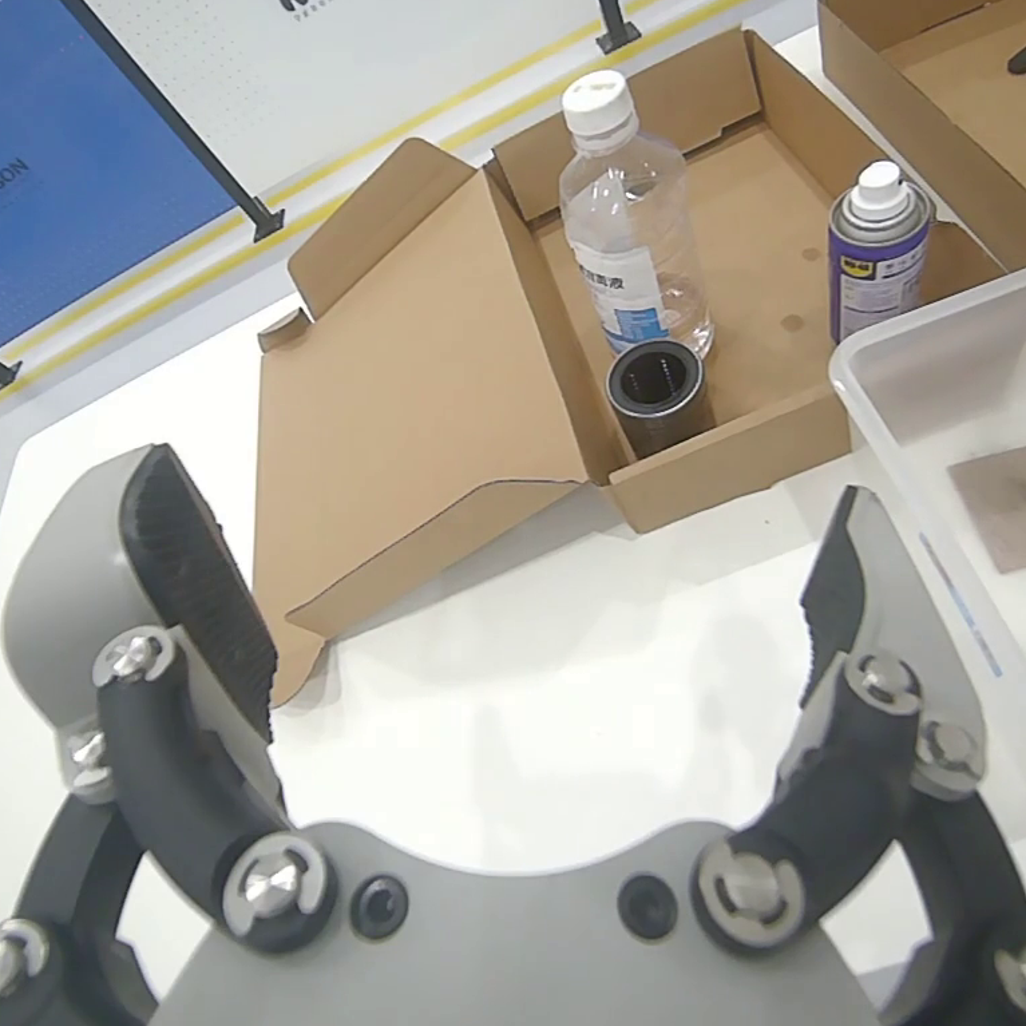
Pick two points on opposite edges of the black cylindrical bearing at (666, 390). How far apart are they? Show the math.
Actual span ≈ 5.0 cm
Endpoints: (614, 415), (705, 372)
Apparent span = √((705 − 614)² + (415 − 372)²) = 101 px
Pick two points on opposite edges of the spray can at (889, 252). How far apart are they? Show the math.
Actual span ≈ 4.3 cm
Endpoints: (828, 252), (926, 252)
Apparent span = 926 − 828 = 98 px
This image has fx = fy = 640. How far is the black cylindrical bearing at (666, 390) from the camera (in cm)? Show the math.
Distance from the camera = focal length × actual span / apparent span = 640 × 5.0 / 101 = 31.7 cm
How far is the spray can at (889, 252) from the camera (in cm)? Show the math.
Distance from the camera = focal length × actual span / apparent span = 640 × 4.3 / 98 = 28.1 cm
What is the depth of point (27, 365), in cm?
289.6
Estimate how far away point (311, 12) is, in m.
2.021
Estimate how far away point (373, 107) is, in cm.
231.4
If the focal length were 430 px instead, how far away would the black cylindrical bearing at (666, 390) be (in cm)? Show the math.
Distance from the camera = focal length × actual span / apparent span = 430 × 5.0 / 101 = 21.3 cm
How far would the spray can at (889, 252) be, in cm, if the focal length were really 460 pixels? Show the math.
Distance from the camera = focal length × actual span / apparent span = 460 × 4.3 / 98 = 20.2 cm
